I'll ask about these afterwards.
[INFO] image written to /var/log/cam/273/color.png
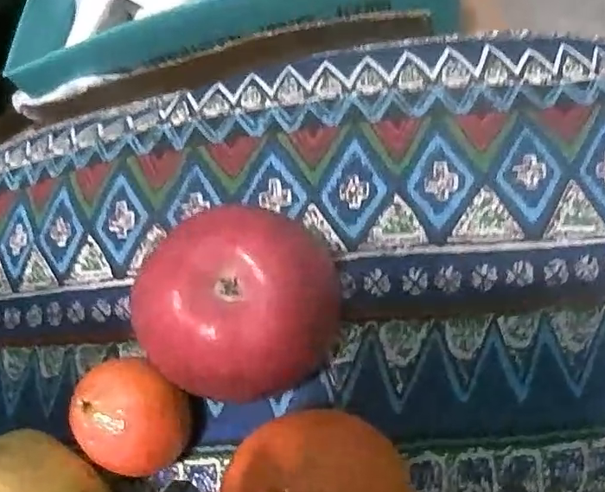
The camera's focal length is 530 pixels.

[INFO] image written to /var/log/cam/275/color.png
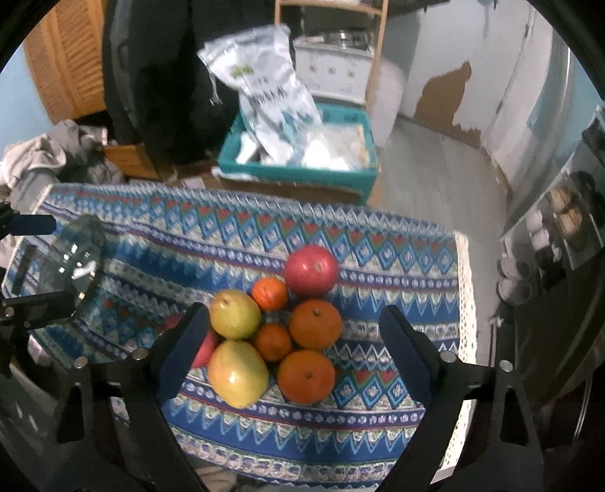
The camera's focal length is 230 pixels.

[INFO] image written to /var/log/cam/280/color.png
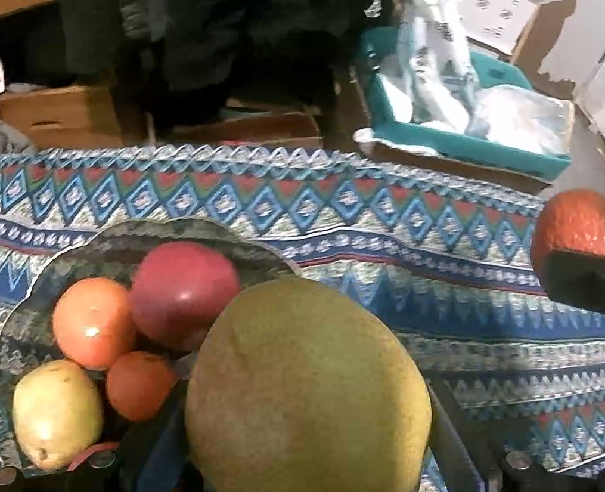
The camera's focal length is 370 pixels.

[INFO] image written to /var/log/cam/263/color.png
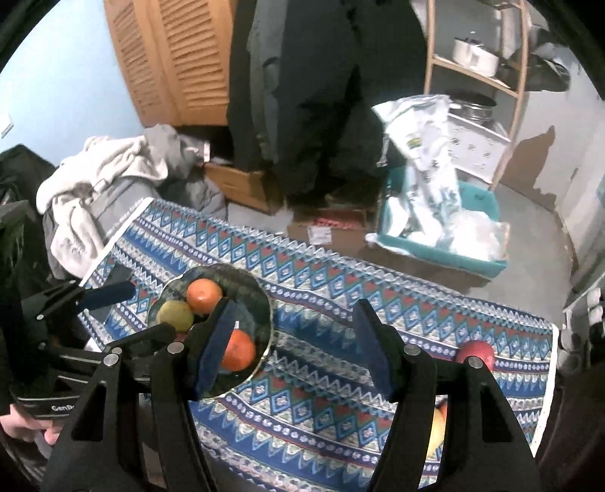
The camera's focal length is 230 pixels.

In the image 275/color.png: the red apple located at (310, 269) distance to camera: 281 mm
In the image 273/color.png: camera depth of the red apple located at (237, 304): 161 mm
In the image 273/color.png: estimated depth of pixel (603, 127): 197 mm
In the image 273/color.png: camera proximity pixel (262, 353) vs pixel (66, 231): pixel (262, 353)
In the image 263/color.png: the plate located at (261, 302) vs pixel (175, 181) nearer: the plate located at (261, 302)
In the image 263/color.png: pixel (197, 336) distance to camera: 81 mm
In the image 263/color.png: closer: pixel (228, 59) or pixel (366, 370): pixel (366, 370)
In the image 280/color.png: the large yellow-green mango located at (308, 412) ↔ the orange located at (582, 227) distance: 109 mm
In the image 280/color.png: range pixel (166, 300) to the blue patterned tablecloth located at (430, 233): 228 mm
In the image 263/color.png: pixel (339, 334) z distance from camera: 343 mm
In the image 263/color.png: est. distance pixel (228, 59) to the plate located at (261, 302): 654 mm
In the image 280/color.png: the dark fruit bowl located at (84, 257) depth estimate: 270 mm
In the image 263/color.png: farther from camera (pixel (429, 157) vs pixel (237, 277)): pixel (429, 157)
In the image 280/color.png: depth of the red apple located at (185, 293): 204 mm
